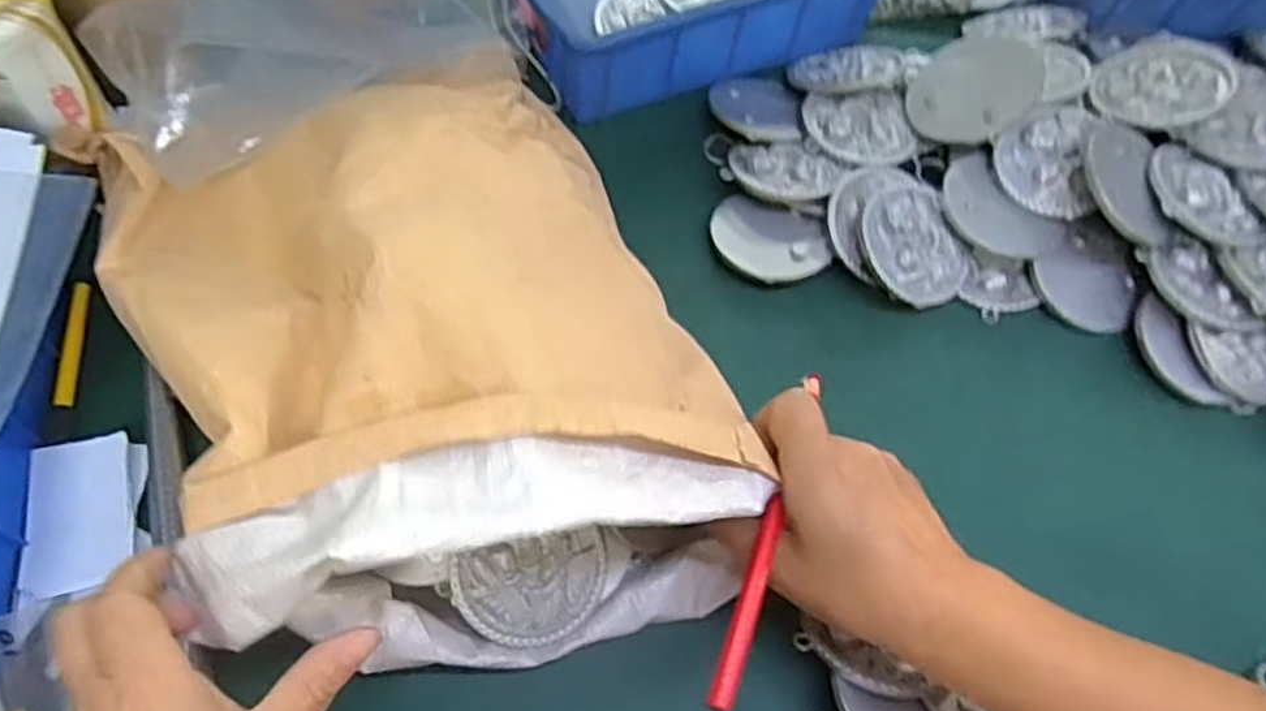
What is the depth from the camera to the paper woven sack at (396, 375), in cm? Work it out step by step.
Edges: (98, 143), (733, 594)
Actual size parallel to the image plane ≈ 37.3 cm
Apparent size = √((733 − 98)² + (594 − 143)²) = 779 px
Focal length ≈ 810 px
Depth = focal length × actual size / apparent size = 810 × 37.3 / 779 = 38.8 cm
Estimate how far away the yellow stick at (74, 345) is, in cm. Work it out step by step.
Edges: (84, 282), (62, 408)
Actual size parallel to the image plane ≈ 7.3 cm
Apparent size = √((84 − 62)² + (408 − 282)²) = 128 px
Depth = focal length × actual size / apparent size = 810 × 7.3 / 128 = 46.2 cm
